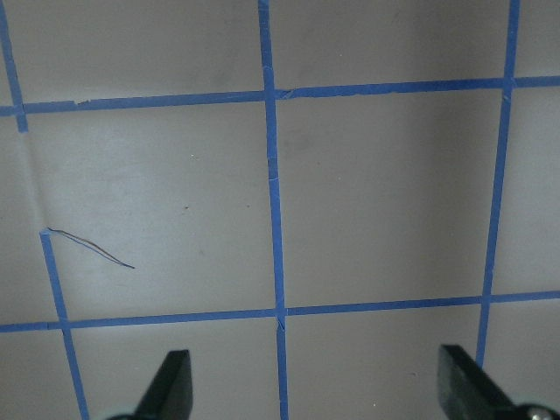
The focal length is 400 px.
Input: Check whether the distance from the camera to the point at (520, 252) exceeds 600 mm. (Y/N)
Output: N
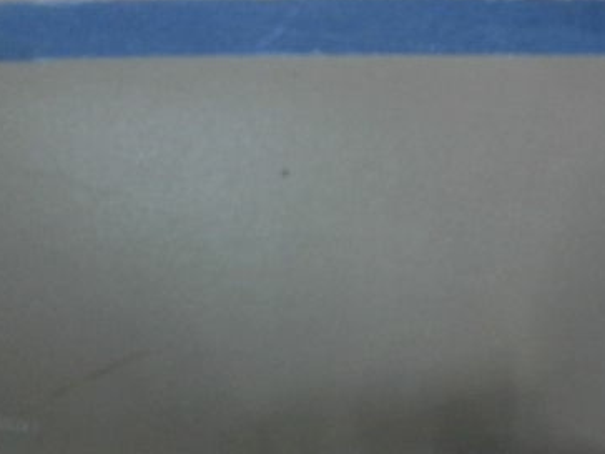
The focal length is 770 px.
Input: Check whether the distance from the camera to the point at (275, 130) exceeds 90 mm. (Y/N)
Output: Y
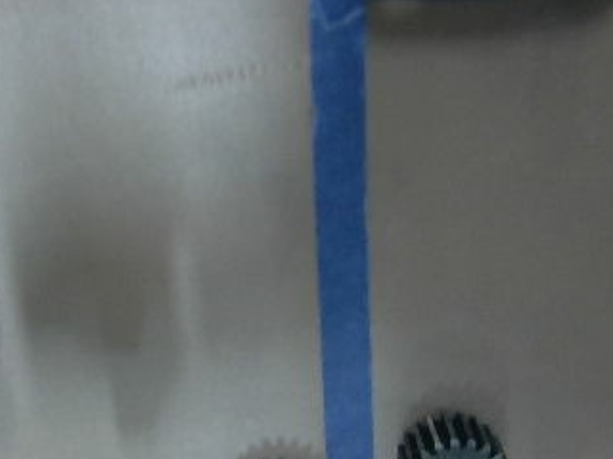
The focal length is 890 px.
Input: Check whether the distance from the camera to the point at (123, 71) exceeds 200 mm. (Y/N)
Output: N
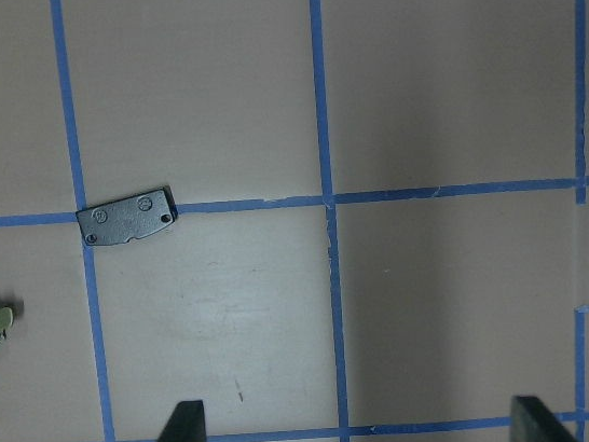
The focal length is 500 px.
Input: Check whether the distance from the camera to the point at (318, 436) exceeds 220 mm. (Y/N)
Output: Y
